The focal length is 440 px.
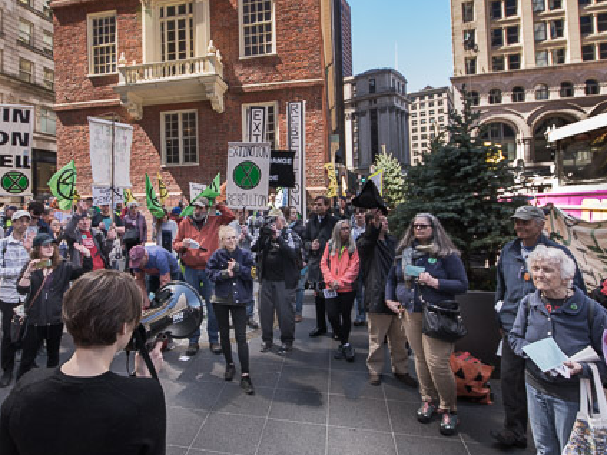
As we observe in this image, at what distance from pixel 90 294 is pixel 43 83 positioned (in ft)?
113

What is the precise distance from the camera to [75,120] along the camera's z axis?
18.8 meters

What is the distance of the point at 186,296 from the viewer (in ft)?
9.82

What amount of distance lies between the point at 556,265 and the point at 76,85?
69.6 feet

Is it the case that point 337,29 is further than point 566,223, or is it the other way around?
point 337,29

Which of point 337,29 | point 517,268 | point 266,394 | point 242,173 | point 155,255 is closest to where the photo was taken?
point 517,268

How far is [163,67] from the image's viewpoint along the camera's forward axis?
17.6 meters

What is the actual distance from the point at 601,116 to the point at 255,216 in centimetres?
688

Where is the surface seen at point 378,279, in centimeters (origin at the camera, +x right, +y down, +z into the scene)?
(81, 58, 538)

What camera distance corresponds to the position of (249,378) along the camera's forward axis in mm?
5175

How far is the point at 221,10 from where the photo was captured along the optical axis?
18.3 metres

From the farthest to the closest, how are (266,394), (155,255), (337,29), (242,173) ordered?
1. (337,29)
2. (242,173)
3. (155,255)
4. (266,394)

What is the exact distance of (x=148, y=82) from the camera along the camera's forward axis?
1740cm

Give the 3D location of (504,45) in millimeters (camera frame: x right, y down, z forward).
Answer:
(20333, -19333, 47868)

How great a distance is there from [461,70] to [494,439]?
50.2 m

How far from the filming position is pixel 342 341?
20.0 feet

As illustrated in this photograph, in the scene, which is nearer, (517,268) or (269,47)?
(517,268)

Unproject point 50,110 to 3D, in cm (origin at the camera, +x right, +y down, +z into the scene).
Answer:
(-1901, -873, 2939)

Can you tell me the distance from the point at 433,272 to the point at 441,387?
104 centimetres

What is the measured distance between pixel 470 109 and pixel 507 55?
48.3 m

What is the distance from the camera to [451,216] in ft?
18.8

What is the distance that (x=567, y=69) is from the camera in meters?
45.6
